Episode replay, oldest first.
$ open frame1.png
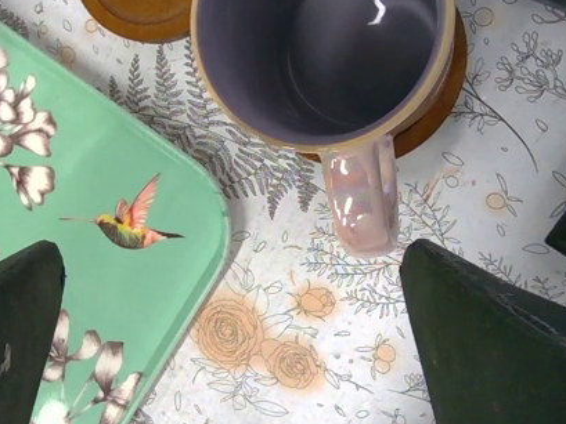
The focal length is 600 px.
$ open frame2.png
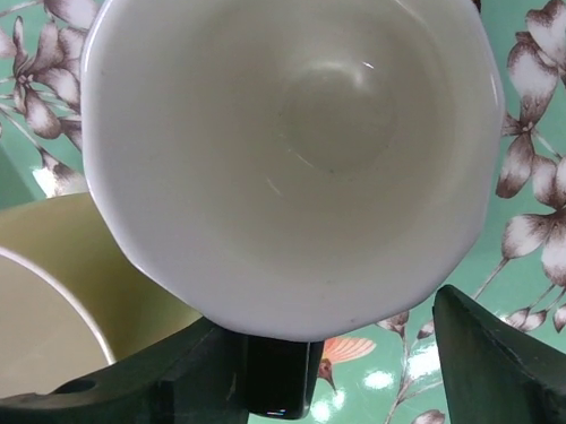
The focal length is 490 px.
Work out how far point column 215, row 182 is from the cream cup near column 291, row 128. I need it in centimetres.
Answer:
2.5 centimetres
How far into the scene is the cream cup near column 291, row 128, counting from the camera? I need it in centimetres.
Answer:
11.5 centimetres
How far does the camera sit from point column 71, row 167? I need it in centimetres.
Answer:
23.6 centimetres
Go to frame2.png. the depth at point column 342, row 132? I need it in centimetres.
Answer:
11.5 centimetres
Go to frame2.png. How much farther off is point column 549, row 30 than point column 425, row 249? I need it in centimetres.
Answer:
8.1 centimetres
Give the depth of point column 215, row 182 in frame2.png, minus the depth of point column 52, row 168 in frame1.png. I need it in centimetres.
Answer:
-26.4 centimetres
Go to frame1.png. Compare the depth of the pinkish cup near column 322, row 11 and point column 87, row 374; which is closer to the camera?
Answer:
the pinkish cup near column 322, row 11
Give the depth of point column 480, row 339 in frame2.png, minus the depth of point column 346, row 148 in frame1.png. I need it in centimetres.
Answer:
-10.4 centimetres
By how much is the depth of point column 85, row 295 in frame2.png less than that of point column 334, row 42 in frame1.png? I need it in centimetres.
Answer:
16.7 centimetres
